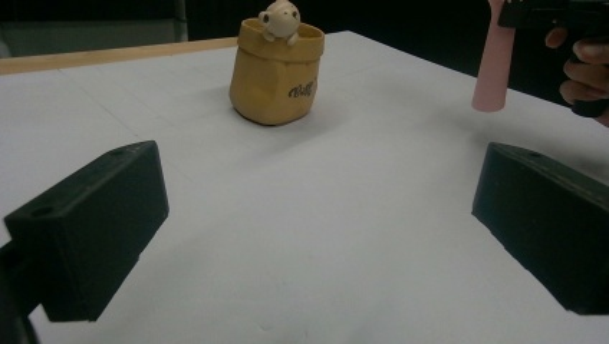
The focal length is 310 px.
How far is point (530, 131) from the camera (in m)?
0.396
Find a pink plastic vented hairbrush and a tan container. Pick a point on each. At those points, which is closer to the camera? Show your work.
Pink plastic vented hairbrush: pixel (493, 72), depth ≈ 29.2 cm
Tan container: pixel (273, 82), depth ≈ 26.2 cm
Comparison: 26.2 < 29.2
Closer to the camera: tan container
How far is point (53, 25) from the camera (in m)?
1.306
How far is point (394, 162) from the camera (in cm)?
27.2
